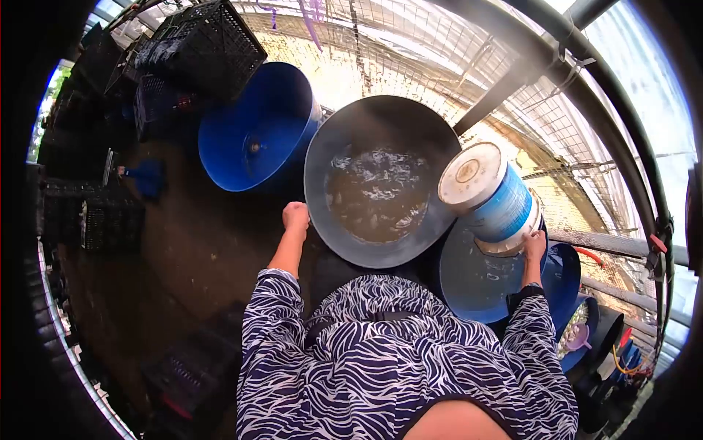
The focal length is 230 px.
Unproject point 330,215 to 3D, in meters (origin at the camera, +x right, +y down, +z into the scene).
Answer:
(-0.156, -0.019, 1.099)

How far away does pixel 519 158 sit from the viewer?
1.635m

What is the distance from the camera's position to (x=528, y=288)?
378 millimetres

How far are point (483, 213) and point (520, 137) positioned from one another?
5.689 feet

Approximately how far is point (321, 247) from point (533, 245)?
0.735 m

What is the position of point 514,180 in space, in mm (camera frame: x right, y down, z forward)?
(400, -102, 487)

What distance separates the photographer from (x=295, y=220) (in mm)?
477

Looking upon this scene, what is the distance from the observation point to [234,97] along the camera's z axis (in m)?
0.737

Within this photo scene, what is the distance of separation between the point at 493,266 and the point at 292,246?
869mm

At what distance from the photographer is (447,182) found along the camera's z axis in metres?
0.637

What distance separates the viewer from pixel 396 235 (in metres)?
1.106

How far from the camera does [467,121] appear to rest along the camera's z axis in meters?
0.625

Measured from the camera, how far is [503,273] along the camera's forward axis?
0.863 metres

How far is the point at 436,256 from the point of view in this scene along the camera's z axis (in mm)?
737

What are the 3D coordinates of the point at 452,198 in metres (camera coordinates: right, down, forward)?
(0.242, -0.056, 0.571)

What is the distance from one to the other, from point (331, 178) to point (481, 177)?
29.18 inches
